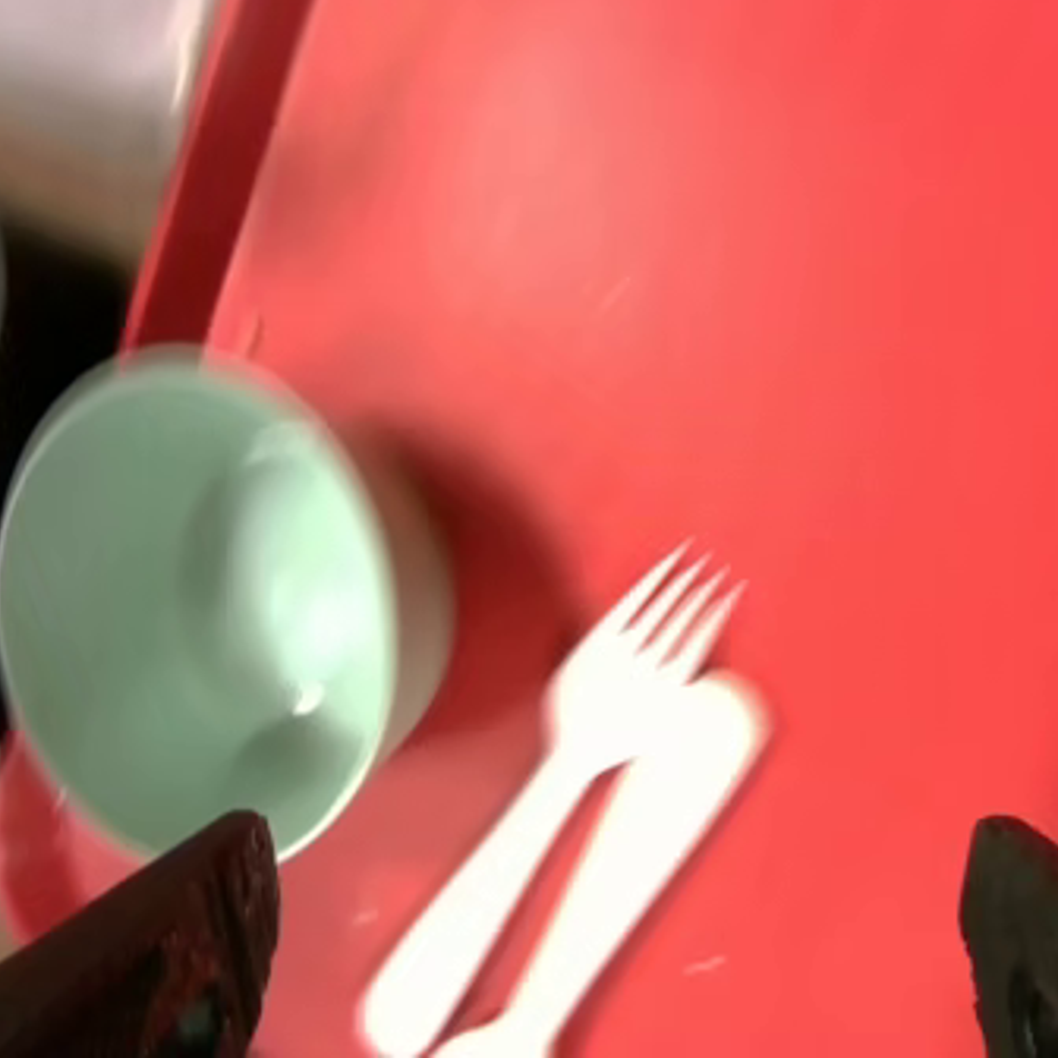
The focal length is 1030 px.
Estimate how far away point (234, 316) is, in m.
0.28
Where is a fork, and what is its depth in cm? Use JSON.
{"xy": [640, 653], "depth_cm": 24.0}
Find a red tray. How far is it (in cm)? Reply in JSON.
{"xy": [1024, 272], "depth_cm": 20.6}
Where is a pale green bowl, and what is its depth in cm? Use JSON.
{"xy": [221, 584], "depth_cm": 28.3}
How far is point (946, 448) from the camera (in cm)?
21.4
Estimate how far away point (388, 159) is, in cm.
25.8
